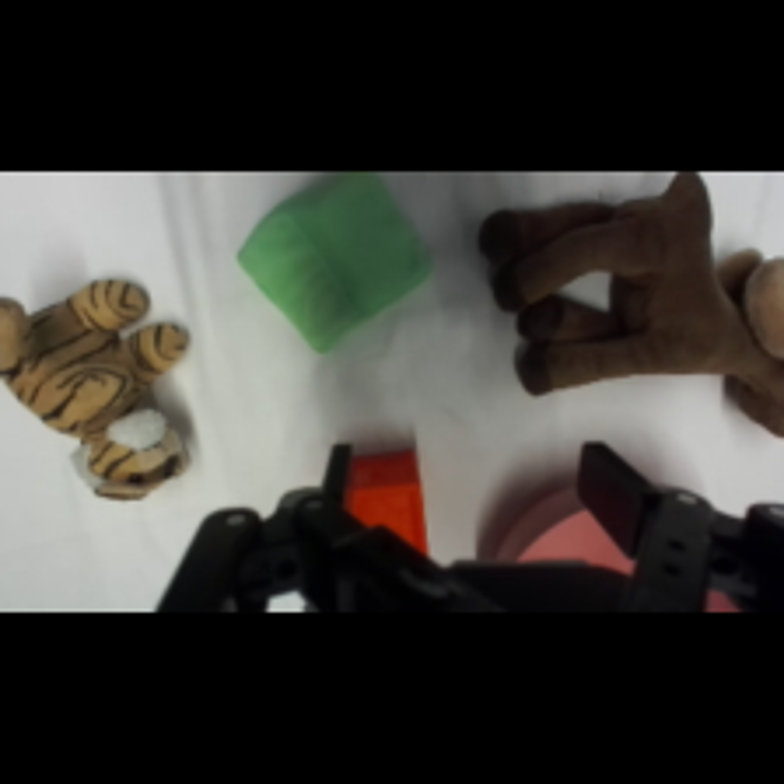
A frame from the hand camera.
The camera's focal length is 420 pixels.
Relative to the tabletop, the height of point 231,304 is 0.0cm.
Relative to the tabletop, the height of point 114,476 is 5.1cm.
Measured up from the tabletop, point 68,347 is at 3.7cm.
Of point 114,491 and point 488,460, point 488,460 is lower.
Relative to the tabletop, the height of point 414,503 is 5.1cm.
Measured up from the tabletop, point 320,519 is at 20.1cm.
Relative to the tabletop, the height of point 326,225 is 4.2cm.
